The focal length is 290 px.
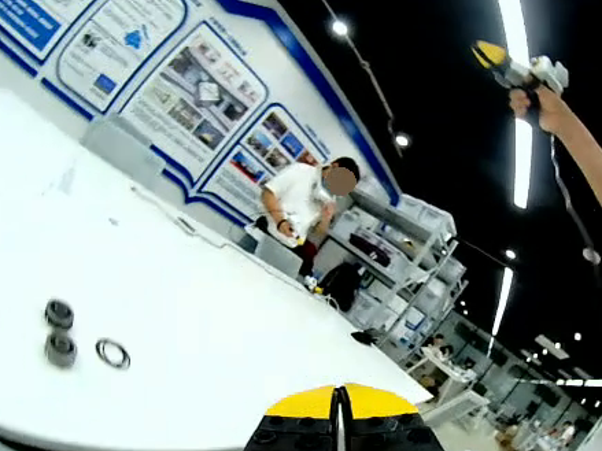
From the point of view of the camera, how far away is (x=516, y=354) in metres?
4.811

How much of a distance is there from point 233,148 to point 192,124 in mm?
468

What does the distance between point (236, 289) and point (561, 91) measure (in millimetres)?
1006

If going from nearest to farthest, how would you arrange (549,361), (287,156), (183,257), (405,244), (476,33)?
1. (183,257)
2. (476,33)
3. (287,156)
4. (405,244)
5. (549,361)

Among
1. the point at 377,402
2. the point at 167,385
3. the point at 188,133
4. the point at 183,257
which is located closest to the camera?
the point at 377,402

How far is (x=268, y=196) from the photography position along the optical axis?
1.859m

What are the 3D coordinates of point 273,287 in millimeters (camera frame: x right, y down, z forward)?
(-127, 278, 1296)

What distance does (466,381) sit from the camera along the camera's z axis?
14.333ft

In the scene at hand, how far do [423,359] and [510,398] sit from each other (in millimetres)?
2856

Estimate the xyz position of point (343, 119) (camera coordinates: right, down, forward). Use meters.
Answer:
(0.453, -1.203, 3.119)

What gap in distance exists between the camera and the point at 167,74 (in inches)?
75.20

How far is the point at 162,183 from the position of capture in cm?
232.1

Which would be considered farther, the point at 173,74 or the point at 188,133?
the point at 188,133

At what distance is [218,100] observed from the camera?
2262 mm

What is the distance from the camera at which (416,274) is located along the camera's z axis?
9.762ft

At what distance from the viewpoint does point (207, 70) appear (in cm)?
208.1

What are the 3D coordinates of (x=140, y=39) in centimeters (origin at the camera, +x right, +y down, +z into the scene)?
(-126.9, -143.3, 163.0)

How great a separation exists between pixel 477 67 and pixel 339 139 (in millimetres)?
1733

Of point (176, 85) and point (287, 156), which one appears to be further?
point (287, 156)

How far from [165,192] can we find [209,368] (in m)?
2.279

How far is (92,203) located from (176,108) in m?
1.781

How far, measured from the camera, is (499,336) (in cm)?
509.8
